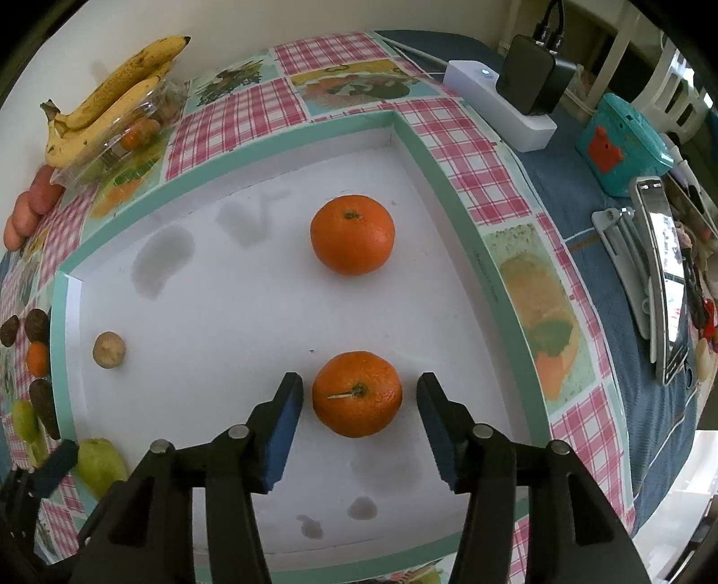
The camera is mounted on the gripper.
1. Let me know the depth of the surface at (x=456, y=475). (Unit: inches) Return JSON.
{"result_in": 2.4}
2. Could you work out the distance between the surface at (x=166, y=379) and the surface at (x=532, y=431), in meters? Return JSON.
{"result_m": 0.199}
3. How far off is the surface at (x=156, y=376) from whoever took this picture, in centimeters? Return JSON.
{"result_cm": 12.9}
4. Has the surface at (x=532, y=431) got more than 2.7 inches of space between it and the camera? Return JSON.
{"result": true}
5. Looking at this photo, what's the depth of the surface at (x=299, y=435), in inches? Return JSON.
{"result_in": 4.8}
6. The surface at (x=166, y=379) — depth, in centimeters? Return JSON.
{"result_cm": 12.9}
